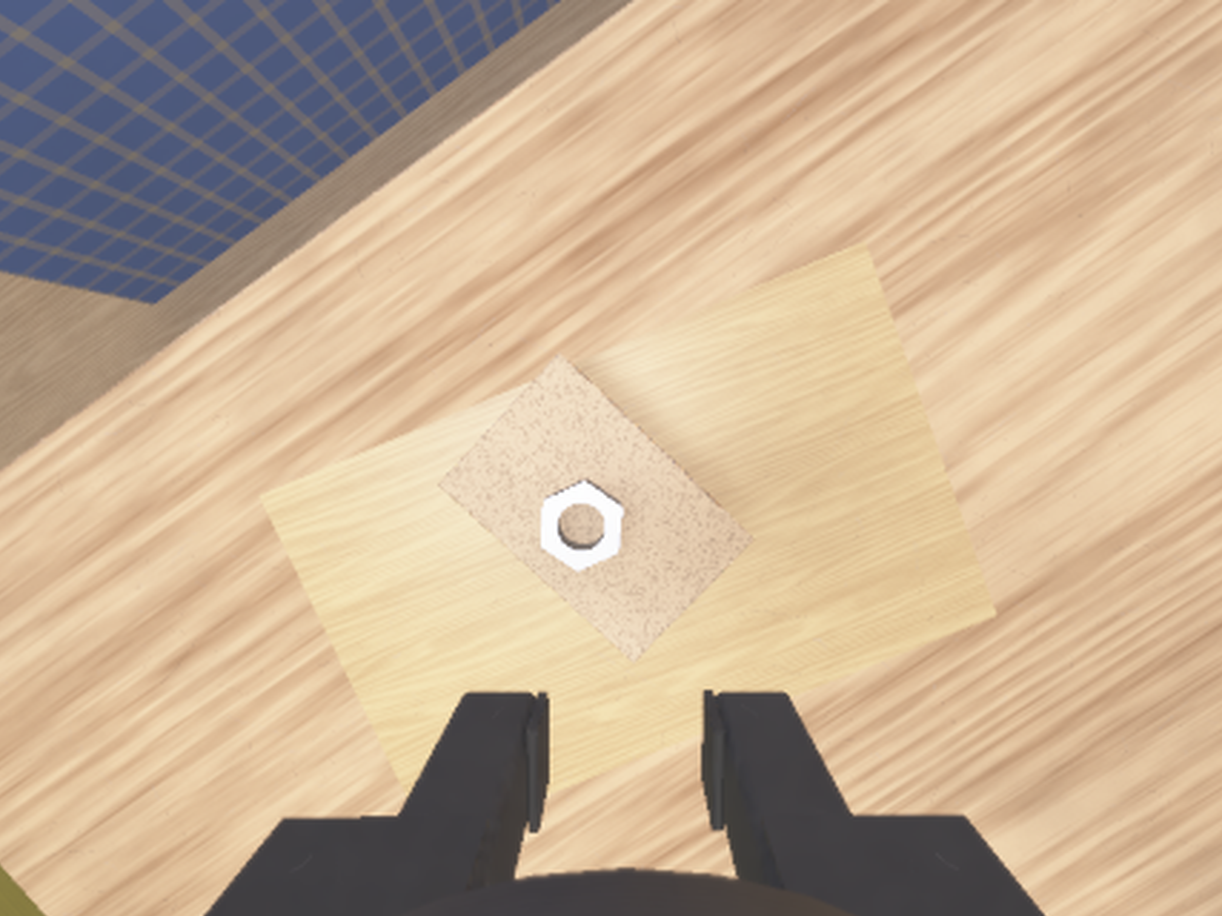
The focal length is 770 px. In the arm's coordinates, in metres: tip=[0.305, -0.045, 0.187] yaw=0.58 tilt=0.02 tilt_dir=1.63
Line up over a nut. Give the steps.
Nut: pixel (573, 548)
Where the gripper would land: (621, 525)
Gap right in the picture ≈ -0.019 m
Gap up in the picture ≈ -0.008 m
Picture right, in the arm's axes = (cos(yaw), sin(yaw)) = (cos(0.58), sin(0.58)) = (0.836, 0.548)
Picture up, in the arm's axes = (-sin(yaw), cos(yaw)) = (-0.548, 0.836)
Move = gap right × picture right + gap up × picture up = -0.019 × (0.836, 0.548) + (-0.008) × (-0.548, 0.836) = (-0.011, -0.017) m
New position = tip + move = (0.305, -0.045) + (-0.011, -0.017) = (0.294, -0.062) m
Distance to move = √((-0.011)² + (-0.017)²) = 0.02025 m
Lined up already (within 0.02 m)? 0.02025 ≥ 0.02, so no
